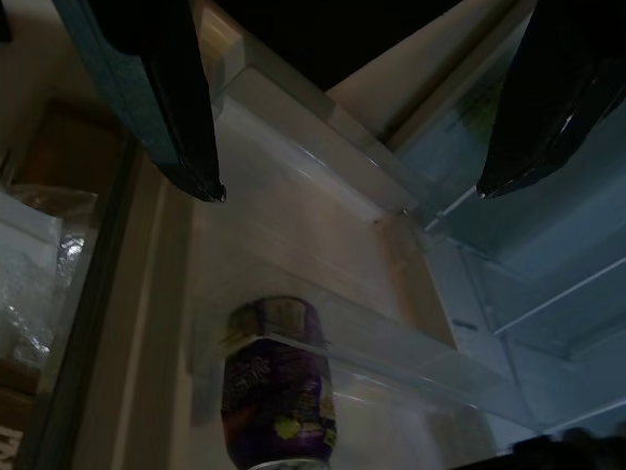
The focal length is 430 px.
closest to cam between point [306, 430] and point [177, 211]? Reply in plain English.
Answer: Point [306, 430].
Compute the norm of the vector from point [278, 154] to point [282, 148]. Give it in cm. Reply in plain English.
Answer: Around 1.0 cm.
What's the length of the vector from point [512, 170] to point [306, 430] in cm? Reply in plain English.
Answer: It comes to 18.8 cm.
